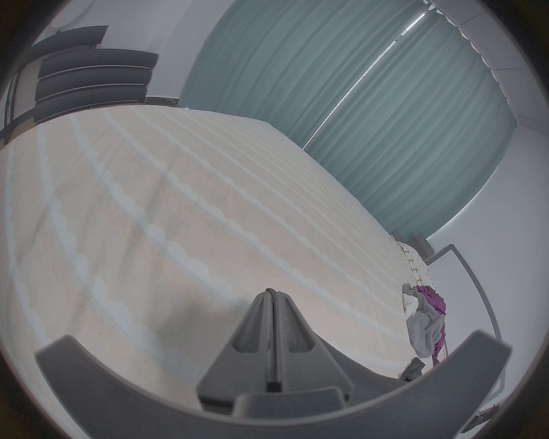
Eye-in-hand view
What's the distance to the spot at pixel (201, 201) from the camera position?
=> approx. 7.5 in
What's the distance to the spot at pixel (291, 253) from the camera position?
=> approx. 9.0 in
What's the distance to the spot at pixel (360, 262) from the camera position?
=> approx. 14.4 in
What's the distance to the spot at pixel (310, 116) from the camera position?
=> approx. 44.7 in
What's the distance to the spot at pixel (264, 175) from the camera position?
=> approx. 13.9 in
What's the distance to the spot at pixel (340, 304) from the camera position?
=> approx. 8.5 in
